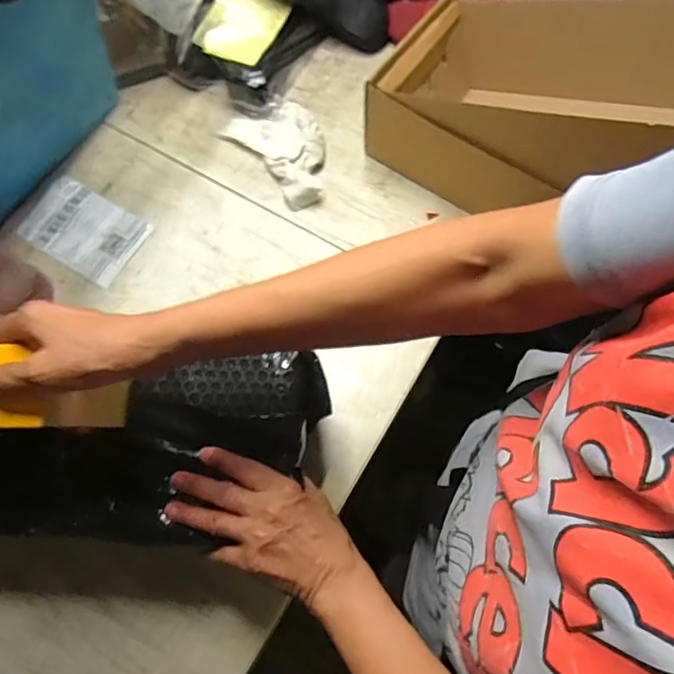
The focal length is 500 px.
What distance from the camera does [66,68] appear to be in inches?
21.95

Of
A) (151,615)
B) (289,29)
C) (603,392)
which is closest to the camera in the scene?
(603,392)

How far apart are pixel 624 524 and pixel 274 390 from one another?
0.29 m

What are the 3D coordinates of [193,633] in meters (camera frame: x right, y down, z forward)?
(-0.140, 0.289, 0.491)

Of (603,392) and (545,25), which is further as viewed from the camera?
(545,25)

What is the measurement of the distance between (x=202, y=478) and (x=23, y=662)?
290mm

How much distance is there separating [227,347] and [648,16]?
52.6cm

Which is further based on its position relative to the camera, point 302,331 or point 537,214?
point 302,331

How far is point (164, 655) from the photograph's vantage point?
487mm

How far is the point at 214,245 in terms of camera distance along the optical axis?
624mm

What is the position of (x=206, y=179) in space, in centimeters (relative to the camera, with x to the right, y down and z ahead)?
(-17.1, -20.5, 65.7)

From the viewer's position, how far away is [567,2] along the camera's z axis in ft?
1.70

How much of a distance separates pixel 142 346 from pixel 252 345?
0.214 feet

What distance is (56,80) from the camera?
1.811 feet

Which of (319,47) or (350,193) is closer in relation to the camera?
(350,193)

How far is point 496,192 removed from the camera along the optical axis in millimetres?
557

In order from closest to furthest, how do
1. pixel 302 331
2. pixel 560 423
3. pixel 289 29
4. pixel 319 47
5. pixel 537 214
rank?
pixel 560 423
pixel 537 214
pixel 302 331
pixel 289 29
pixel 319 47

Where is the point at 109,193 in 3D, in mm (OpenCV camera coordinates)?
(-294, -187, 653)

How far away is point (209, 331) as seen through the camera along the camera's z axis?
0.992 feet

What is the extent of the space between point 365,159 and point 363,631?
53.8 cm

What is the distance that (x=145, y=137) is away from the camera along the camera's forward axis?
0.68 metres

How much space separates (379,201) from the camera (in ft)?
2.10

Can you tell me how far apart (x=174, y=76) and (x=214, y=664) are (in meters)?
0.72
